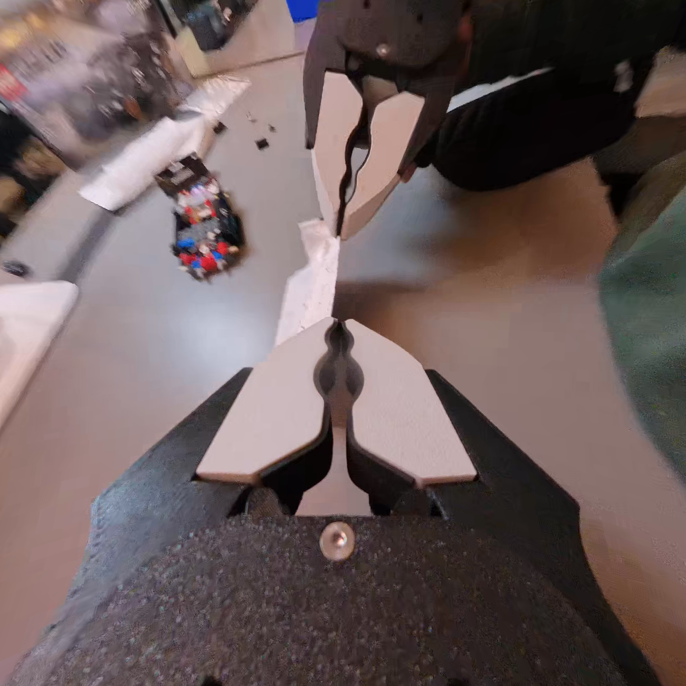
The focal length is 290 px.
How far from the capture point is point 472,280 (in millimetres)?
239

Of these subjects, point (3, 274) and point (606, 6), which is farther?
point (3, 274)

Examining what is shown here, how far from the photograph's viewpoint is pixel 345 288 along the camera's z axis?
26.3 cm

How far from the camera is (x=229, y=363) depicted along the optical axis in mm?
254

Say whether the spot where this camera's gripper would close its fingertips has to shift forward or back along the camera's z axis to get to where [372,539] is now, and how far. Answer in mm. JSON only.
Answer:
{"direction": "back", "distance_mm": 94}

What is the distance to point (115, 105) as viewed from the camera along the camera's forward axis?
47.2 centimetres

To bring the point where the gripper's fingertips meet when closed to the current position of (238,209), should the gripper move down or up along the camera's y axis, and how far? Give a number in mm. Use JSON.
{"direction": "up", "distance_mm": 154}

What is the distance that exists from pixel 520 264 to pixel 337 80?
0.613 ft

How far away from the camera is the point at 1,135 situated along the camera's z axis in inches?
56.32

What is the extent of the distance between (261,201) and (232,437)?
1.137 feet

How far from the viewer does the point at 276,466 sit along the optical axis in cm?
6.5

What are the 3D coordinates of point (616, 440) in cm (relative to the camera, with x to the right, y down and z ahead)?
(16.0, 5.7, 16.9)

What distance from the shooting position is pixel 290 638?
0.128 ft

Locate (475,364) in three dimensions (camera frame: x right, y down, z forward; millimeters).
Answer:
(95, 16, 207)

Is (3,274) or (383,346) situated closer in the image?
(383,346)

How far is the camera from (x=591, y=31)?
0.23 m

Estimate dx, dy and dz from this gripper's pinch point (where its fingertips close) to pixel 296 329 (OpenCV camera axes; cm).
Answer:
(-3.1, 0.0, 5.5)

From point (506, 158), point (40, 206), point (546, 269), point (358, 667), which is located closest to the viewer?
point (358, 667)

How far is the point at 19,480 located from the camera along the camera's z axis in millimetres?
246

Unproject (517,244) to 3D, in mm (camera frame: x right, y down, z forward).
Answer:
(149, -84, 245)

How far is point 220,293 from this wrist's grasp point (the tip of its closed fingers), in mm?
200

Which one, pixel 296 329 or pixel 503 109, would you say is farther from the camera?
pixel 503 109

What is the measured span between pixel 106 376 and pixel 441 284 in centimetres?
32.3

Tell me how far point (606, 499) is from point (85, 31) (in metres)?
0.77

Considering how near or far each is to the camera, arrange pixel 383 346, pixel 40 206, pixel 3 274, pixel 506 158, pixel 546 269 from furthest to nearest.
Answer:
pixel 40 206 → pixel 3 274 → pixel 506 158 → pixel 546 269 → pixel 383 346

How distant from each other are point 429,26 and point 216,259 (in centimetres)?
24.4

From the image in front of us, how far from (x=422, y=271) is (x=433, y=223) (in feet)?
0.19
